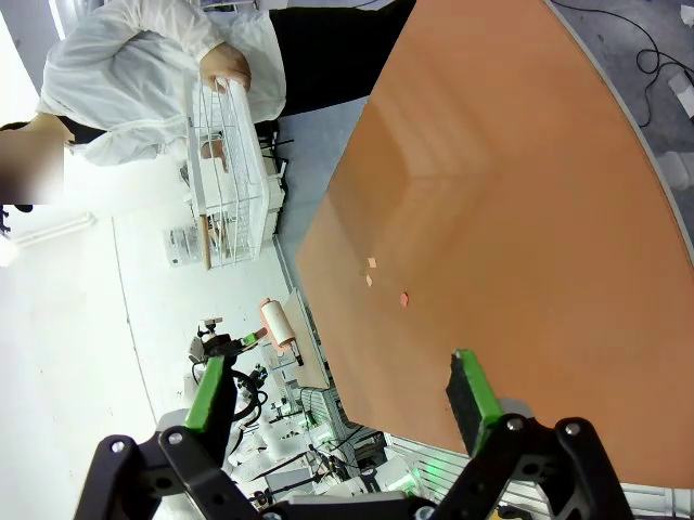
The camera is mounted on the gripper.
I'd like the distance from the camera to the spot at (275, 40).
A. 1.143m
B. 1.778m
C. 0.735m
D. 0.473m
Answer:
C. 0.735m
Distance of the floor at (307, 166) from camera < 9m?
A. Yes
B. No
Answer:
A. Yes
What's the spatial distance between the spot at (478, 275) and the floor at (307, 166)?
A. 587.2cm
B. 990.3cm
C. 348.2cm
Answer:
C. 348.2cm
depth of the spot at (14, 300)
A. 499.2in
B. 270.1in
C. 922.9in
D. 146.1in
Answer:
D. 146.1in
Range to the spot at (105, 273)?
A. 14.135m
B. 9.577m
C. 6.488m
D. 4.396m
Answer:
D. 4.396m
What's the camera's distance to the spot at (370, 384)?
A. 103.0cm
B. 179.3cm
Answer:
A. 103.0cm
